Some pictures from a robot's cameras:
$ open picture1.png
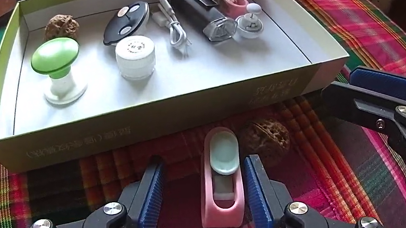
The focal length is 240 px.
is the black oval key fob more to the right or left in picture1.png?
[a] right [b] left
b
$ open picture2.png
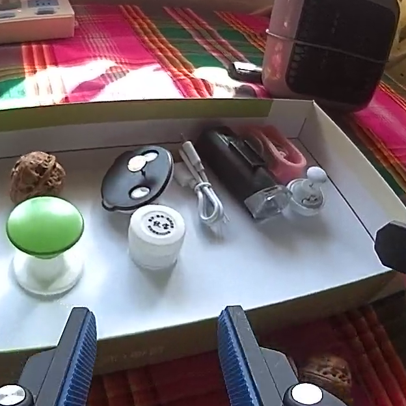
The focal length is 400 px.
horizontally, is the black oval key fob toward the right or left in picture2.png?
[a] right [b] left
b
